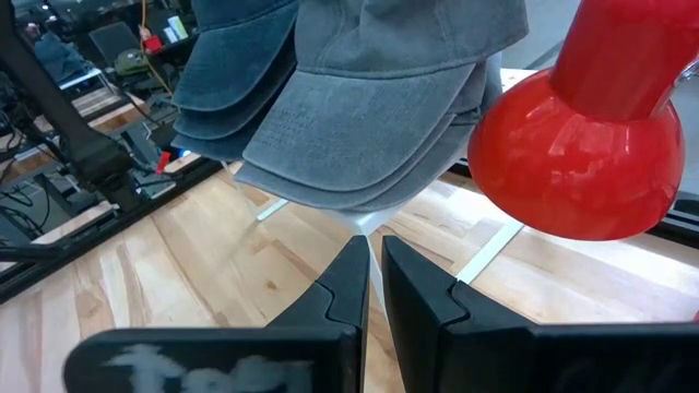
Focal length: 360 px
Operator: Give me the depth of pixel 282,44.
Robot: around 12.3 in
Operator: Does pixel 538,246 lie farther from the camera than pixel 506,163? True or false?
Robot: true
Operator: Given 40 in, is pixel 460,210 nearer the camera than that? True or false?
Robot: true
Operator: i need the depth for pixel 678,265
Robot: around 12.1 in
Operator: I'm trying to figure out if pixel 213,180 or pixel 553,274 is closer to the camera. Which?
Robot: pixel 553,274
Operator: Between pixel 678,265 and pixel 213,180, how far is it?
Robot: around 27.9 in
